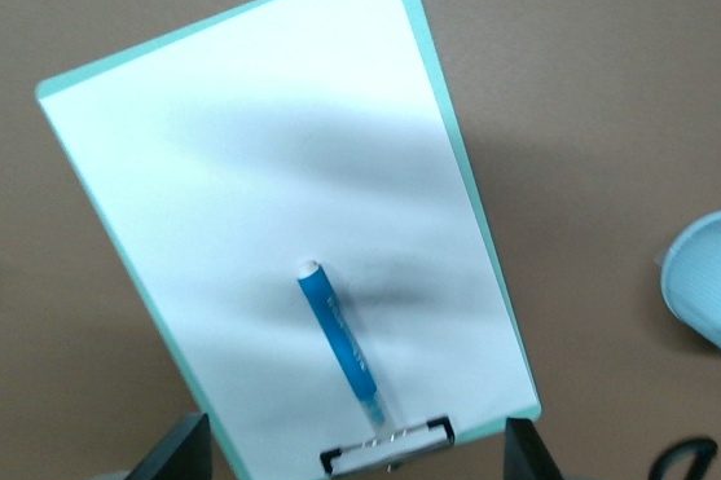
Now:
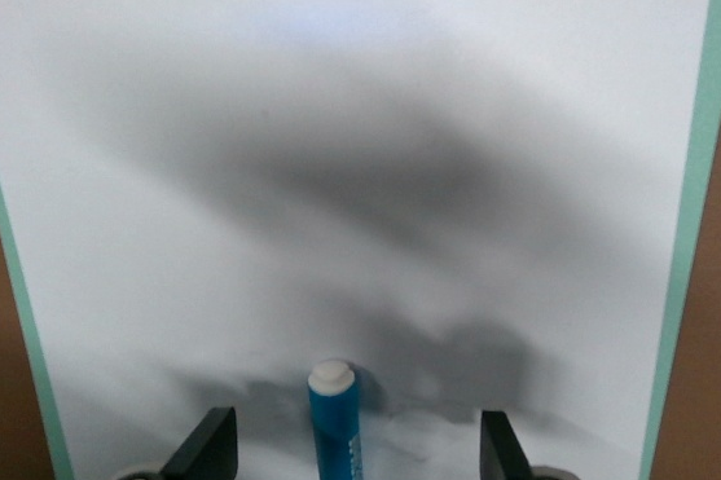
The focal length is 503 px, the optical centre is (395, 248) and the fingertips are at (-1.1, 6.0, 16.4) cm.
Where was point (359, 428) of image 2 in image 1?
[333, 292]
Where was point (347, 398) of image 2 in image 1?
[317, 278]
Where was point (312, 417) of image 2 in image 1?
[304, 293]
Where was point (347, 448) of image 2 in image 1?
[327, 304]
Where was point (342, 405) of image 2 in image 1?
[315, 282]
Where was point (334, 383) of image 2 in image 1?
[308, 272]
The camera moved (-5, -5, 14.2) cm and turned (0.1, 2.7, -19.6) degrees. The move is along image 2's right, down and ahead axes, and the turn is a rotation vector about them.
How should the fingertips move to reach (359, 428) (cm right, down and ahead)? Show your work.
In image 1: (333, 292)
Lens distortion: small
Corrected for the turn = (333, 292) rotated by (-0.1, -2.7, 19.6) degrees = (298, 266)
Parallax in y = 266 - 428 = -162 px
Pixels from centre = 266 - 248 = 18 px
Depth = (focal length × move down - pixels from centre × move ahead) / parallax = (503 × (-5) - 18 × 14.2) / (-162) = (-2515 - 255.6) / (-162) = -2770.6 / (-162) = 17.1 cm
Right of the camera = (x - centre x) × depth / focal length = (359 - 395) × 17.1 / 503 = -1.2 cm
Down from the camera = (y - centre y) × depth / focal length = (428 - 248) × 17.1 / 503 = 6.1 cm
From the fingertips = (right, down, depth) - fingertips = (-1.2, 6.1, 17.1) - (-1.1, 6.0, 16.4) = (-0.1, 0.1, 0.7) cm
Would closing now pinch that exact spot? maybe
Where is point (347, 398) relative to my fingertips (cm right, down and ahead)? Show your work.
In image 1: (317, 278)
Lens distortion: small
Corrected for the turn = (317, 278) rotated by (-0.1, -2.7, 19.6) degrees = (287, 247)
Parallax in y = 247 - 398 = -151 px
Pixels from centre = 247 - 248 = -1 px
Depth = (focal length × move down - pixels from centre × move ahead) / parallax = (503 × (-5) - (-1) × 14.2) / (-151) = (-2515 - (-14.2)) / (-151) = -2500.8 / (-151) = 16.6 cm
Right of the camera = (x - centre x) × depth / focal length = (347 - 395) × 16.6 / 503 = -1.6 cm
Down from the camera = (y - centre y) × depth / focal length = (398 - 248) × 16.6 / 503 = 5.0 cm
From the fingertips = (right, down, depth) - fingertips = (-1.6, 5.0, 16.6) - (-1.1, 6.0, 16.4) = (-0.5, -1.0, 0.2) cm
Would closing now pinch that exact spot? yes
